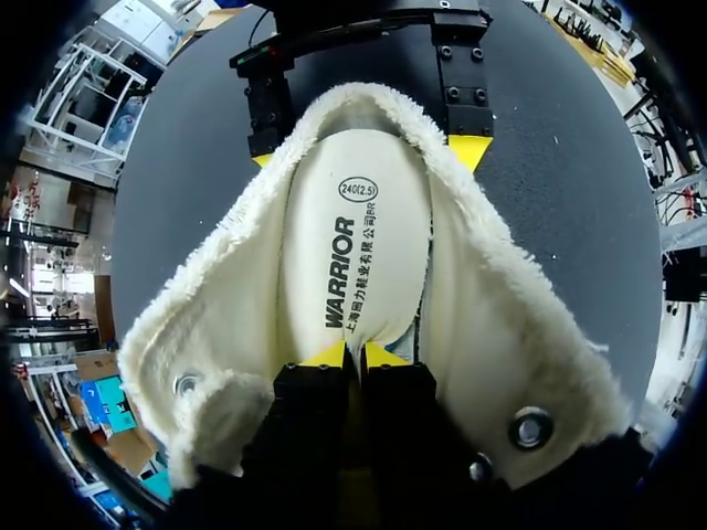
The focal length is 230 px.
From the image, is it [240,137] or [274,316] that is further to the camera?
[240,137]

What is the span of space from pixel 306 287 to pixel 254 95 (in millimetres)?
106

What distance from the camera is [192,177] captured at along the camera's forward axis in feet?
0.527

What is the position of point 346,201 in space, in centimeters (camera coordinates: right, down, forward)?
(-0.4, -2.7, 10.6)

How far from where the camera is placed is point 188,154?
167 mm

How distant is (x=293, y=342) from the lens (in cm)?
10.7

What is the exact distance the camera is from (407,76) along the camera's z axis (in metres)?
0.122

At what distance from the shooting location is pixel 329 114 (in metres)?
0.088

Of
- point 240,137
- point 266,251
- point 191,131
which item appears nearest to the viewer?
point 266,251

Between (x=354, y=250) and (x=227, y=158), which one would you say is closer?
(x=354, y=250)

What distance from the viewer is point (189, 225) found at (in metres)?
0.156

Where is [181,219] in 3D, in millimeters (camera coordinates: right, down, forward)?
(-151, -35, 160)

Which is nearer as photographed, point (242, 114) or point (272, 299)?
point (272, 299)

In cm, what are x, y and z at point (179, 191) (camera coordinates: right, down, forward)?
(-16.3, -6.3, 16.5)

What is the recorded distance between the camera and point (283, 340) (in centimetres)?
10.6

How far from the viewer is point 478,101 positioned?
0.072 m

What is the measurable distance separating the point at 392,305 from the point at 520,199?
3.66 inches

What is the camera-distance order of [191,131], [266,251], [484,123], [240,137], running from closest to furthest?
[484,123] → [266,251] → [240,137] → [191,131]

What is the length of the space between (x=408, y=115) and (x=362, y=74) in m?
0.095

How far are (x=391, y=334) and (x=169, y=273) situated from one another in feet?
0.636

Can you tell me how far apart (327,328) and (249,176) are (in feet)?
0.377

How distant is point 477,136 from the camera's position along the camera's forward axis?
0.257 ft
